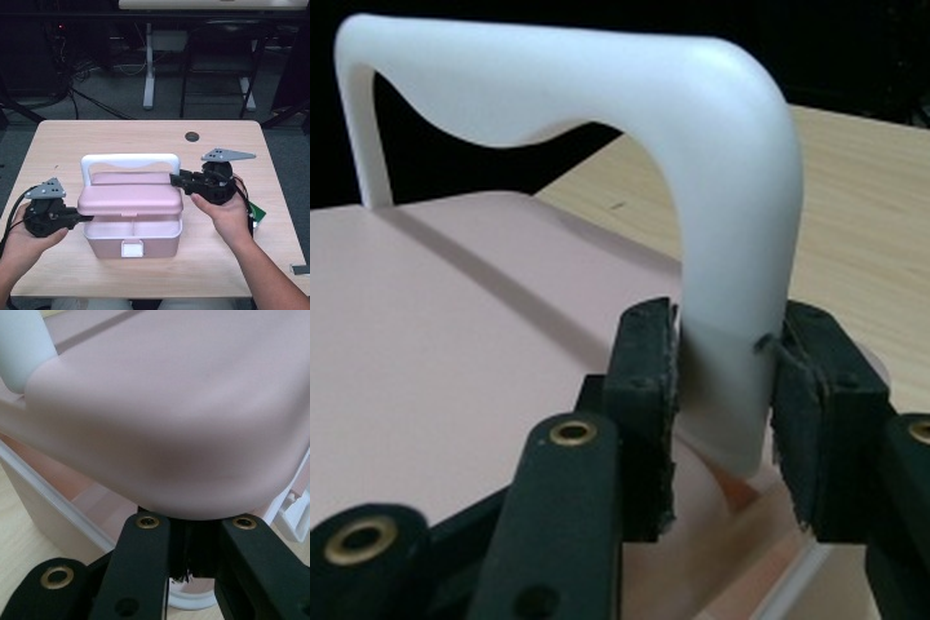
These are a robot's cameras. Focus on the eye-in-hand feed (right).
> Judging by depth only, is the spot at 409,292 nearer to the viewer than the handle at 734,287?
no
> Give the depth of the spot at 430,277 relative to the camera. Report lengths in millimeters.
The z-distance from the camera to the spot at 430,277 is 198 millimeters.
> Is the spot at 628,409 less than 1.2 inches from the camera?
no
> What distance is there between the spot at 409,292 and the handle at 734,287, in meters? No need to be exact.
The spot at 409,292 and the handle at 734,287 are 0.14 meters apart.
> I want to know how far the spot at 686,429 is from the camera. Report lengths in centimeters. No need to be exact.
From the lens, the spot at 686,429 is about 10 centimeters away.
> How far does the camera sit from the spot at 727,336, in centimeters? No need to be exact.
The distance between the lens and the spot at 727,336 is 9 centimeters.
